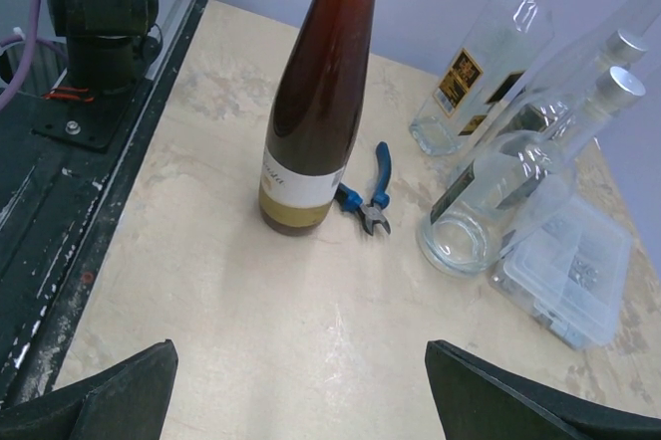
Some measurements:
Input: Adding atmospheric haze in post, where far objects fade toward gray, which of the pliers at (348, 198) or the wine bottle at (316, 111) would keep more of its original color? Format: JSON
Output: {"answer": "the wine bottle"}
Input: To bring the camera into contact with one of the wine bottle at (316, 111) or the pliers at (348, 198), which needs more travel? Format: JSON
Output: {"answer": "the pliers"}
Input: Should a stitched panorama frame go on the left or right edge to reveal more space on the side of the gripper opposite the pliers at (348, 198)? Format: JSON
Output: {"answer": "left"}
